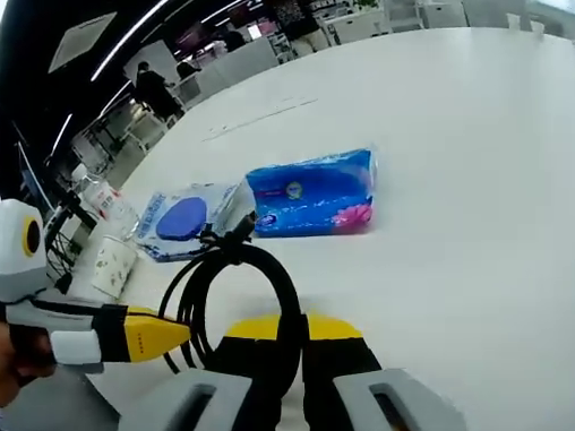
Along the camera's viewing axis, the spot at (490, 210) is 14.5 cm out.
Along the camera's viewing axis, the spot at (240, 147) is 41.9 cm out.
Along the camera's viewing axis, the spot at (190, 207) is 32.6 cm out.
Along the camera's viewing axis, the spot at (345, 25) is 213.5 cm out.
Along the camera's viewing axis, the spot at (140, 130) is 267.6 cm out.
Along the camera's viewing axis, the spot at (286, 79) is 64.1 cm out.
